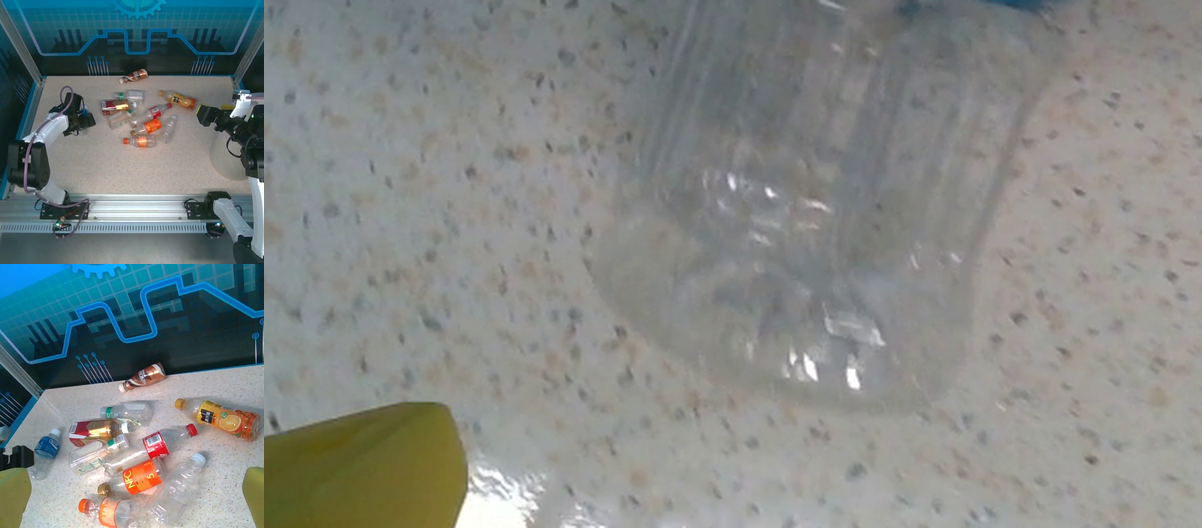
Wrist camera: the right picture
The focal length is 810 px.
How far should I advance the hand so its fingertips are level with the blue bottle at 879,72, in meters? ~0.092 meters
